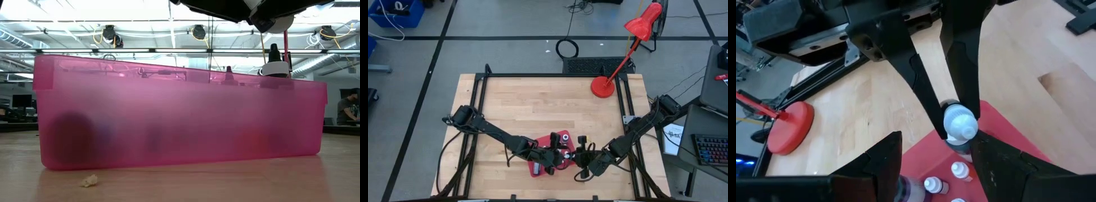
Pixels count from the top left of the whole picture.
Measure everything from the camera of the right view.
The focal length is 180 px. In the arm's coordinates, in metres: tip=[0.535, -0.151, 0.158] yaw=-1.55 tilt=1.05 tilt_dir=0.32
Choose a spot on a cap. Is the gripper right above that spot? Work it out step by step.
Cap: at (961, 124)
Where the gripper would land: (934, 134)
Error right in the image ≈ 0.020 m
Error up in the image ≈ -0.005 m (measured in the arm's xy plane; from this camera angle, the point appears above the landing spot)
Image right, in the arm's axes = (cos(yaw), sin(yaw)) = (cos(-1.55), sin(-1.55)) = (0.021, -1.000)
Image up, in the arm's axes = (-sin(yaw), cos(yaw)) = (1.000, 0.021)
Move = error right × image right + error up × image up = 0.020 × (0.021, -1.000) + (-0.005) × (1.000, 0.021) = (-0.005, -0.020) m
New position = tip + move = (0.535, -0.151) + (-0.005, -0.020) = (0.530, -0.171) m
Length of the move = √((-0.005)² + (-0.020)²) = 0.021 m
Lined up (within 0.02 m)? 0.021 ≥ 0.02, so no
